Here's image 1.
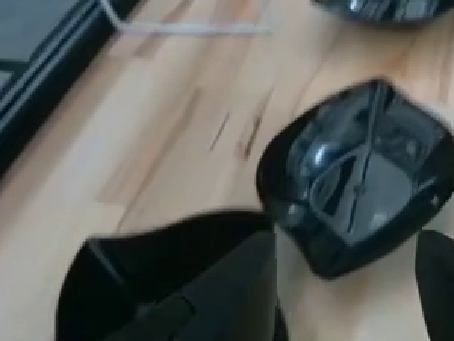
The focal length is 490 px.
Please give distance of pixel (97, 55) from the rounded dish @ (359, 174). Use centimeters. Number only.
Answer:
23.9
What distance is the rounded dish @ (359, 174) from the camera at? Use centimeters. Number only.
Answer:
20.6
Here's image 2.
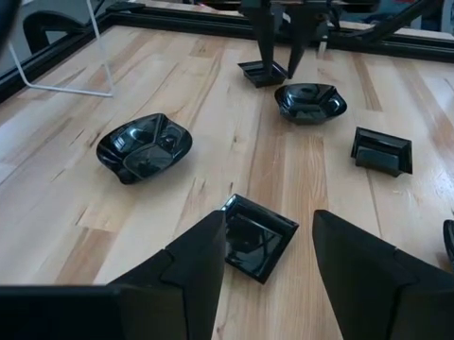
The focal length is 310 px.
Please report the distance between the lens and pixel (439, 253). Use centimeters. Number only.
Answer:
24.5
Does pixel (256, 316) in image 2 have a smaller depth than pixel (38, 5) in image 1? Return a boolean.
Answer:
true
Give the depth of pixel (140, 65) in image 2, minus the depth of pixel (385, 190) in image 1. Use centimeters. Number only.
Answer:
29.1
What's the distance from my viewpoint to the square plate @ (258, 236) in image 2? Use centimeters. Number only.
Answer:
24.6
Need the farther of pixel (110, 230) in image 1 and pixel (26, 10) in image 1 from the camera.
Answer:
pixel (26, 10) in image 1
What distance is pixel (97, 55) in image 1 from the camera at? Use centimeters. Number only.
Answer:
37.3
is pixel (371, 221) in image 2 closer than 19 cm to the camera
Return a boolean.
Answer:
false
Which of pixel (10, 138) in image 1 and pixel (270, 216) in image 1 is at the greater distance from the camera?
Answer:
pixel (10, 138) in image 1
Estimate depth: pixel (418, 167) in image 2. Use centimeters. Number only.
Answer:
32.5
